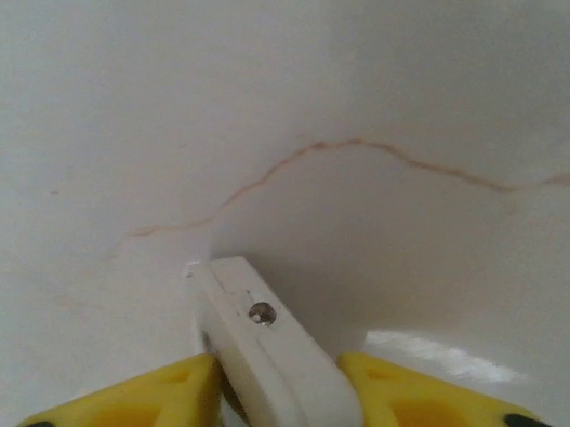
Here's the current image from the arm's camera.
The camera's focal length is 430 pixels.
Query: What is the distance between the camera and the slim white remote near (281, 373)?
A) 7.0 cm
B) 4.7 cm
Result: A)
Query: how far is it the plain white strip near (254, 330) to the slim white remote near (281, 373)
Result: 1.1 cm.
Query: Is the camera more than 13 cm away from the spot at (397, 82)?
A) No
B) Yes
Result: A)
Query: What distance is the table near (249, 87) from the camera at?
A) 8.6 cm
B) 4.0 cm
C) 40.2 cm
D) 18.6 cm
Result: A)
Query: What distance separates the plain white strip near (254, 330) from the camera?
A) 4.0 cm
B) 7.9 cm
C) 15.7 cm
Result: B)
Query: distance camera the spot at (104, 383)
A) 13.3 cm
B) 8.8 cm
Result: A)
